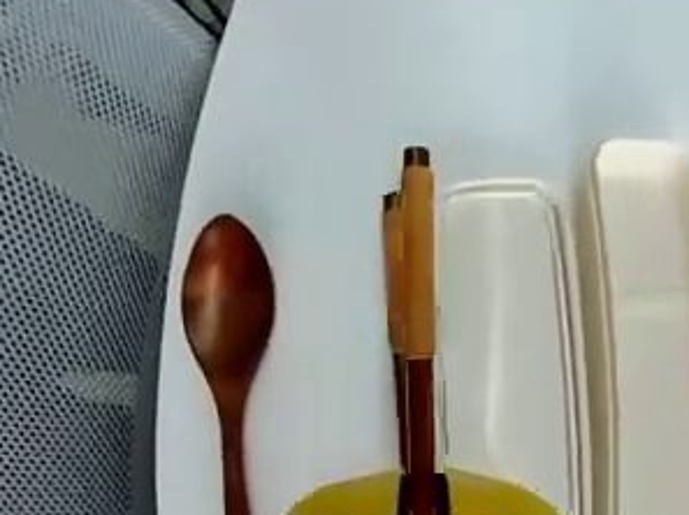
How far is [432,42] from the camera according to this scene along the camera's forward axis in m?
0.218

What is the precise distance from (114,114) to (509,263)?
187 millimetres

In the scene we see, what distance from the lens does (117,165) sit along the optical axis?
0.687 feet

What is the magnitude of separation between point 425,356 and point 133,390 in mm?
154

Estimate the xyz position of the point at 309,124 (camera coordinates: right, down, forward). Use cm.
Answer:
(-1.6, -6.0, 21.5)

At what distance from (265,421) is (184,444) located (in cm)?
3.8

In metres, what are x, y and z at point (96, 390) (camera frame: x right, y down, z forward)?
(-0.114, 0.059, 0.197)

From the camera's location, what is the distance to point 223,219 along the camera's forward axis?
0.622 ft

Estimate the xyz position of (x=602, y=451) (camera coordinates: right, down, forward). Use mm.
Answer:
(93, 73, 153)

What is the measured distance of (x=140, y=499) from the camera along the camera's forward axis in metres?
0.206

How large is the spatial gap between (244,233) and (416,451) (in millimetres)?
108

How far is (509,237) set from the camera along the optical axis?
0.185 metres

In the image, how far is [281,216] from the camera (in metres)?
0.204

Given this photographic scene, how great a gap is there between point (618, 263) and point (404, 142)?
0.102 meters

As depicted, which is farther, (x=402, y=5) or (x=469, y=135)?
(x=402, y=5)

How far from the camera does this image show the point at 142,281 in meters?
0.220

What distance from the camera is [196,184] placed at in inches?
8.44

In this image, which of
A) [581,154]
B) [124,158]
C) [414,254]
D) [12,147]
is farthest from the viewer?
[124,158]

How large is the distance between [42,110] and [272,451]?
170 mm

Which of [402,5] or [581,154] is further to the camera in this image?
[402,5]

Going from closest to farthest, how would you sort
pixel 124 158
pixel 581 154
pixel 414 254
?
1. pixel 414 254
2. pixel 581 154
3. pixel 124 158

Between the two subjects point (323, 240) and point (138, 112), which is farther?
point (138, 112)

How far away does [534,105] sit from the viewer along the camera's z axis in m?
0.201
